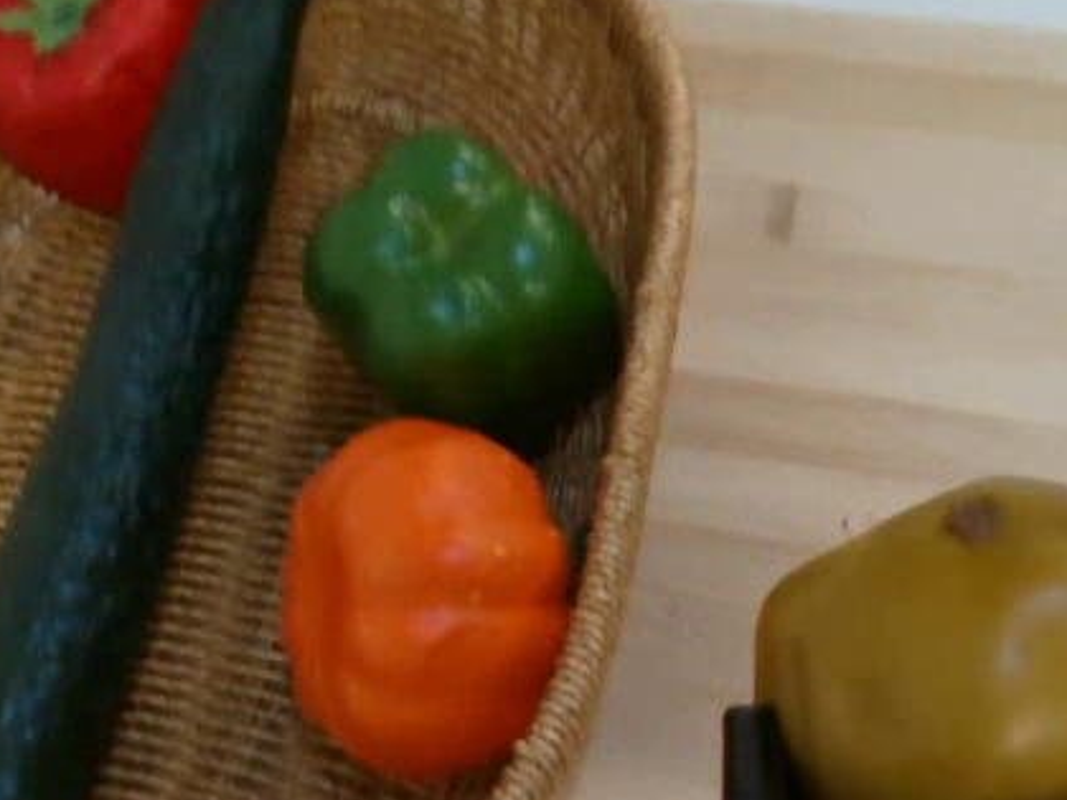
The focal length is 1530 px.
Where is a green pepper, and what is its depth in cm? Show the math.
Location: (450, 275)
Edges: (359, 188), (579, 407)
Size in the image = sqrt((579 - 359)^2 + (407 - 188)^2) = 310 px
Actual size ≈ 7.6 cm
Distance from the camera = focal length * actual size / size in the image = 1530 * 7.6 / 310 = 37.5 cm
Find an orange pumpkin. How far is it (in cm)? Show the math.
Location: (430, 565)
Edges: (426, 420), (426, 778)
Size in the image = 778 - 420 = 358 px
Actual size ≈ 8.1 cm
Distance from the camera = focal length * actual size / size in the image = 1530 * 8.1 / 358 = 34.6 cm
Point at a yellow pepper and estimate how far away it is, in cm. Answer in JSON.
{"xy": [989, 681], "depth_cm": 16.0}
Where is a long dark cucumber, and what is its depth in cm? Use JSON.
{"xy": [1, 775], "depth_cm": 35.0}
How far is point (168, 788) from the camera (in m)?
0.391
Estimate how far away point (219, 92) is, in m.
0.407
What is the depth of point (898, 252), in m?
0.448
